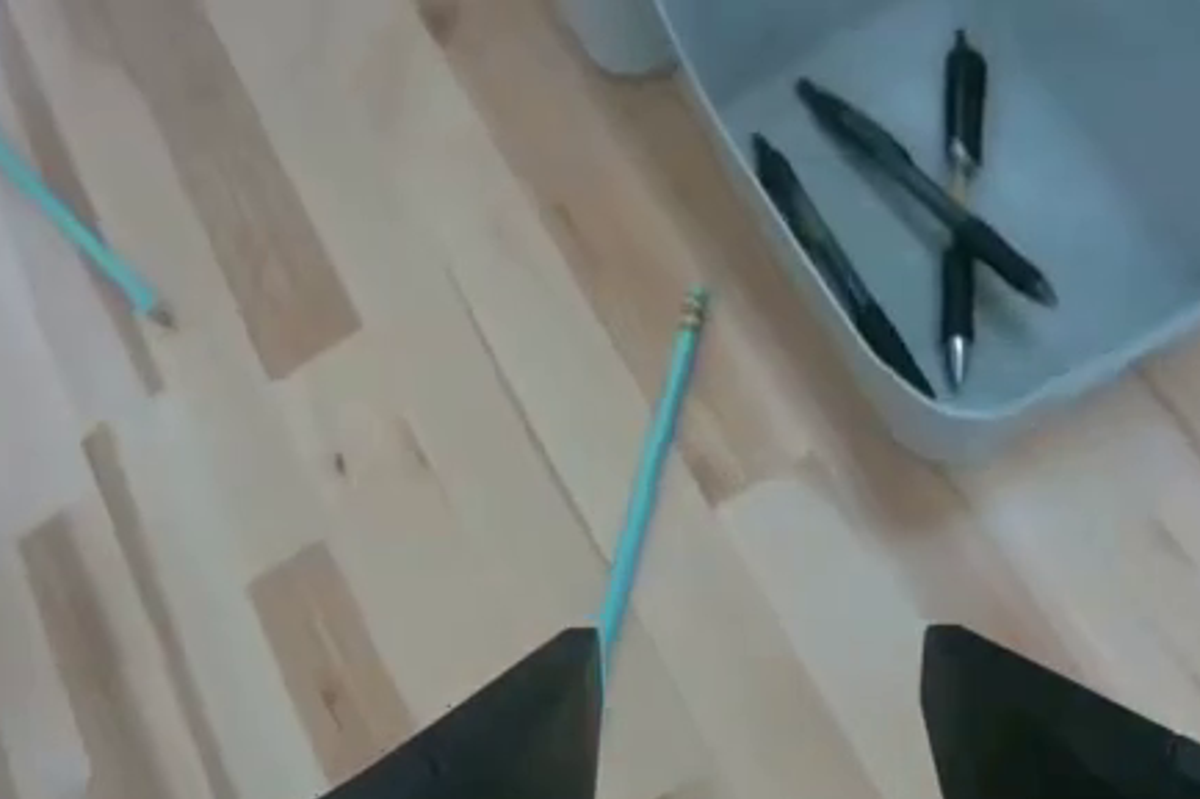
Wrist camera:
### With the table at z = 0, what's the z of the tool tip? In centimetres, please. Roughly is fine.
21

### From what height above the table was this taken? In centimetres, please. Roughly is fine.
32

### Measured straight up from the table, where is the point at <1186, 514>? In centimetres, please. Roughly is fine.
0

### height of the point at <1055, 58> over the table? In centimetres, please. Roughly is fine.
2

